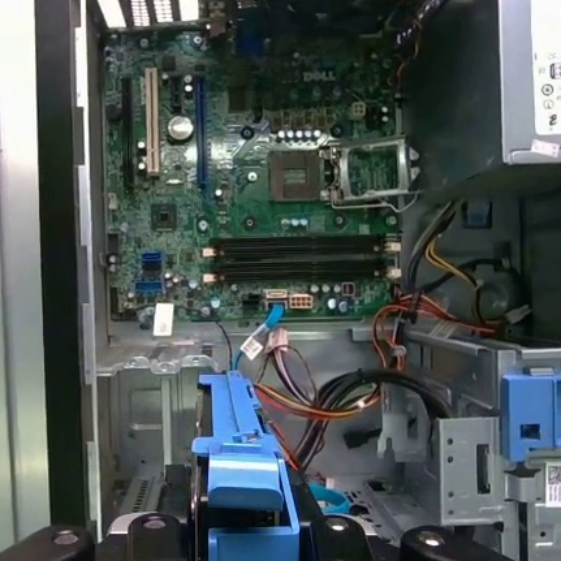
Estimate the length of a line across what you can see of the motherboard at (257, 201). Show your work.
Actual span ≈ 22.8 cm
Endpoints: (257, 41), (257, 318)
Span in pixels = 318 − 41 = 277 px
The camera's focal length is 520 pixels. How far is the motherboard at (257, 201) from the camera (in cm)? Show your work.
Depth = focal length × actual span / span in pixels = 520 × 22.8 / 277 = 42.8 cm
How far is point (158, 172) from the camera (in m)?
0.419
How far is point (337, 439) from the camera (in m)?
0.447
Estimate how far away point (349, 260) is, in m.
0.425
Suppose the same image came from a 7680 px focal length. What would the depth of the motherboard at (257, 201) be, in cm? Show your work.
Depth = focal length × actual span / span in pixels = 7680 × 22.8 / 277 = 632.1 cm
